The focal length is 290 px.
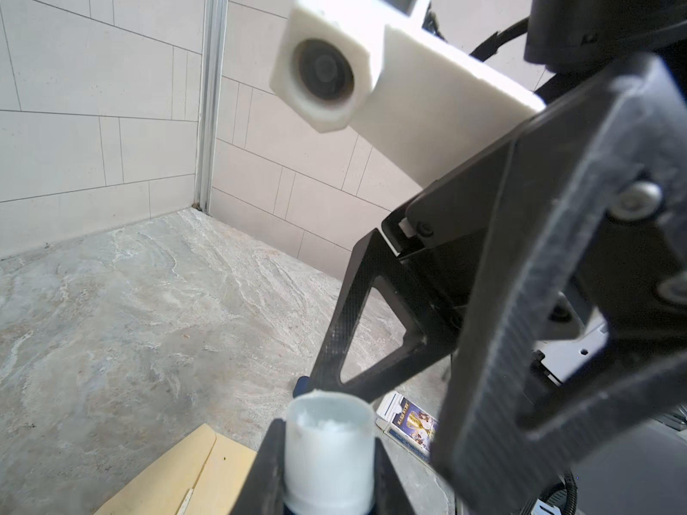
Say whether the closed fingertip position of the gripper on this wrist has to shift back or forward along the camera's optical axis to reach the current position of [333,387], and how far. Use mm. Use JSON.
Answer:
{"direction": "forward", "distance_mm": 19}

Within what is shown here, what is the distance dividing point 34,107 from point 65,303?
0.287 m

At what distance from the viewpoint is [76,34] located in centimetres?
42.7

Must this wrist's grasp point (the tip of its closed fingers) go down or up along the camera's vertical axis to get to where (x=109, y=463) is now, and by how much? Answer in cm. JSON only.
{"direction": "down", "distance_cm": 13.1}

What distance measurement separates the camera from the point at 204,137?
72.3 centimetres

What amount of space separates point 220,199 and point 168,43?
33.6cm

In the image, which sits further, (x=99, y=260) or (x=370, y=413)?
(x=99, y=260)

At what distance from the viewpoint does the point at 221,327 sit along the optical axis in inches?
17.30

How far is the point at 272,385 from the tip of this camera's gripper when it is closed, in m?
0.327

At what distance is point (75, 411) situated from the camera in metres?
0.272

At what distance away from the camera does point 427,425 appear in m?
0.400

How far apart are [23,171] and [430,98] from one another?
625 millimetres

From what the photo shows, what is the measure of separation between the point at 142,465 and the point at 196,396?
8.4 cm

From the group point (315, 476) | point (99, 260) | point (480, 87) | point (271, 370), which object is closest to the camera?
point (315, 476)

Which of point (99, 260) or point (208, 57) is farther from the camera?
point (208, 57)

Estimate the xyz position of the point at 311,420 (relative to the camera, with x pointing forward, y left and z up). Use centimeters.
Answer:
(6.8, 0.8, -3.7)

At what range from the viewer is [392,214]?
14.5 centimetres

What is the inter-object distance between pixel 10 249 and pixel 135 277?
7.92 inches

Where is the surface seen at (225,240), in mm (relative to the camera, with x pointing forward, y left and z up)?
(659, 283, 36)

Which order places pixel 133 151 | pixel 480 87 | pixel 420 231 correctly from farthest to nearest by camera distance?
1. pixel 133 151
2. pixel 420 231
3. pixel 480 87

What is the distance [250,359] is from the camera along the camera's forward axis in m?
0.407

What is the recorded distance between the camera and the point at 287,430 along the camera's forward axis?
0.069 metres

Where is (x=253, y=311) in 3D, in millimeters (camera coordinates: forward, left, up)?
(496, 162, -91)

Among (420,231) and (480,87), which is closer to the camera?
(480,87)

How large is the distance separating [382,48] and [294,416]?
4.17 inches

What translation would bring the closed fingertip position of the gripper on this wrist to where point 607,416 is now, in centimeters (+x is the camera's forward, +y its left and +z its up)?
(-2.3, -6.8, 2.3)

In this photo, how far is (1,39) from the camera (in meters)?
0.354
